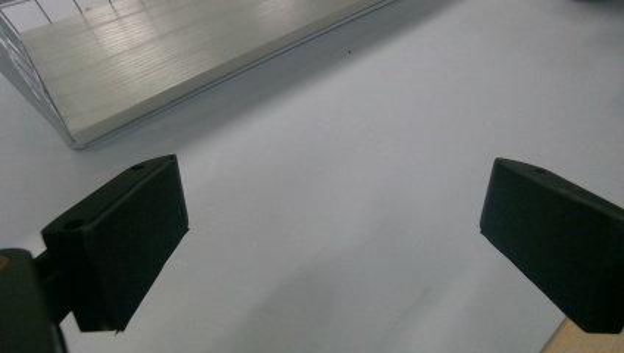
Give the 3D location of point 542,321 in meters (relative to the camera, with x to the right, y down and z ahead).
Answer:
(0.099, 0.062, 0.135)

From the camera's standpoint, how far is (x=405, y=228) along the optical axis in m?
0.162

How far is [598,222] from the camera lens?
6.2cm

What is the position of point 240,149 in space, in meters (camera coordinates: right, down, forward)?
(-0.043, -0.016, 0.196)

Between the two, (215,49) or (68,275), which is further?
(215,49)

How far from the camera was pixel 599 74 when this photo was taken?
0.234 m

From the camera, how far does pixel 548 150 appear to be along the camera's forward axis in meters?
0.191

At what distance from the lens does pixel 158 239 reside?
0.080 metres

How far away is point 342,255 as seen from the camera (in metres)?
0.154

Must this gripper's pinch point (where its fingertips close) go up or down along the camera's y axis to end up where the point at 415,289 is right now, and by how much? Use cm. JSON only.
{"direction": "down", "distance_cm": 4.5}

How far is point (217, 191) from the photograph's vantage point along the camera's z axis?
17.8cm

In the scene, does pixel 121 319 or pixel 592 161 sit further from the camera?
pixel 592 161

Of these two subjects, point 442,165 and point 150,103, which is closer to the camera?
point 442,165

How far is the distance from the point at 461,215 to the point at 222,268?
0.124 metres

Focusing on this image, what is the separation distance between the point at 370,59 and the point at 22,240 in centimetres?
24.6

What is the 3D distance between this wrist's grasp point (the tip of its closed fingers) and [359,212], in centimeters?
5.9

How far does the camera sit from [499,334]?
0.434ft

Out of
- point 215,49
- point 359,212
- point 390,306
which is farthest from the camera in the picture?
point 215,49

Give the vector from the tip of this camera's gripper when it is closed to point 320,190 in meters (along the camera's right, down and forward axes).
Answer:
(-0.005, 0.001, 0.064)

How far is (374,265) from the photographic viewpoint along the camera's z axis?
0.151m

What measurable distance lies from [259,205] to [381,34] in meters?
0.189

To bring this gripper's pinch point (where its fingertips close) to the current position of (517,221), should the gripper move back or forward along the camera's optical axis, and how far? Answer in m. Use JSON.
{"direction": "back", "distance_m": 0.030}

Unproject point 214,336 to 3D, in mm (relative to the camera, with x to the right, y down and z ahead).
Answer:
(-41, 68, 134)

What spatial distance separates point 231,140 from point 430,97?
0.454 feet

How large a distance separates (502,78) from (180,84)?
230 millimetres

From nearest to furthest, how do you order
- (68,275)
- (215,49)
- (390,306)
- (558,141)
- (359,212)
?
(68,275), (390,306), (359,212), (558,141), (215,49)

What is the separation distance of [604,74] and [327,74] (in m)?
0.204
